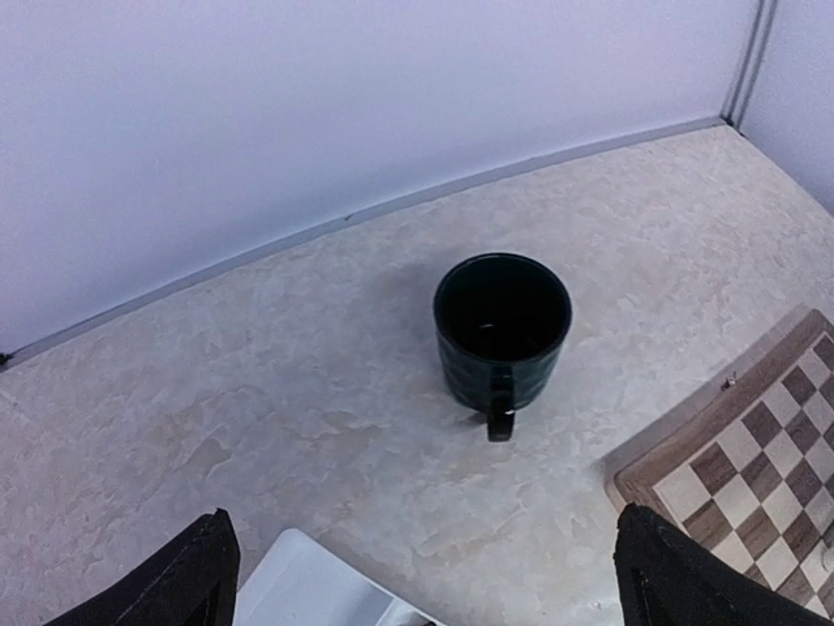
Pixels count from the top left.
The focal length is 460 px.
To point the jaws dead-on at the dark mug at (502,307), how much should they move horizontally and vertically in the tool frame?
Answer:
right by 6.3 cm, then down by 5.9 cm
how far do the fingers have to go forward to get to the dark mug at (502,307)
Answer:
24.7 cm
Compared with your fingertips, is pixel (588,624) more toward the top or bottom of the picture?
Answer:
bottom
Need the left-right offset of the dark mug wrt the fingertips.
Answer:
right by 6.3 cm
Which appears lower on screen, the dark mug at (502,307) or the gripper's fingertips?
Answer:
the gripper's fingertips
